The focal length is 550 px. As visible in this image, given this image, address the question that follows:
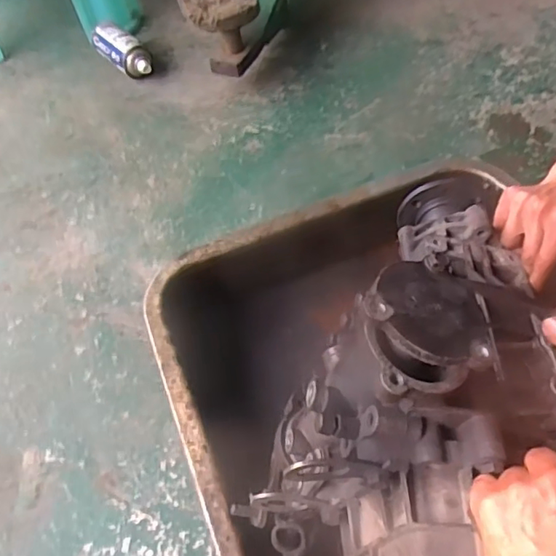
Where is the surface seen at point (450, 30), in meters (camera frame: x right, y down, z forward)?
(0.313, -0.451, 1.005)

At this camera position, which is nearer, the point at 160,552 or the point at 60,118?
the point at 160,552

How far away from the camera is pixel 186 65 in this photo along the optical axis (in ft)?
3.348

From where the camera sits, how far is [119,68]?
3.227 feet

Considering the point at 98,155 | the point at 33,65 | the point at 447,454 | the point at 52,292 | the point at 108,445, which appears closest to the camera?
the point at 447,454

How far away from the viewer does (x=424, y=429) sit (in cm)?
35.3

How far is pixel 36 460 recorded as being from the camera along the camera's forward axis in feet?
1.915

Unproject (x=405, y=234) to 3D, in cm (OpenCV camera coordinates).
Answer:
(13.0, -4.4, 56.1)

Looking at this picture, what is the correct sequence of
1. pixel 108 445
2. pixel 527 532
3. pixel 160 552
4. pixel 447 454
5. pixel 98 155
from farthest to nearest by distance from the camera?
1. pixel 98 155
2. pixel 108 445
3. pixel 160 552
4. pixel 447 454
5. pixel 527 532

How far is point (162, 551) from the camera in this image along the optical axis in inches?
20.31

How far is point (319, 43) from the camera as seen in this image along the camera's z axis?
101.7 centimetres

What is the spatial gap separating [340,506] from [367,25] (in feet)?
3.035

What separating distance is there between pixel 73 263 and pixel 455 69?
2.235 ft

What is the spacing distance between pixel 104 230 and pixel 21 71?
0.486m

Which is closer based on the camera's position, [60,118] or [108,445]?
[108,445]

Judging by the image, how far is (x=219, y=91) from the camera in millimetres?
957

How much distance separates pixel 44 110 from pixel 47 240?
0.330 meters

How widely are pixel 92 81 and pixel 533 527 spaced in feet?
3.276

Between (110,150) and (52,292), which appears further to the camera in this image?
(110,150)

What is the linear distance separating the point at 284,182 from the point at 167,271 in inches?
11.13

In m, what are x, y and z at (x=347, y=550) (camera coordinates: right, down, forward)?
(0.050, 0.195, 0.396)

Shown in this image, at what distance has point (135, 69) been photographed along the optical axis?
967 millimetres

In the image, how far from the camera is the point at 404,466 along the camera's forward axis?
0.344 m
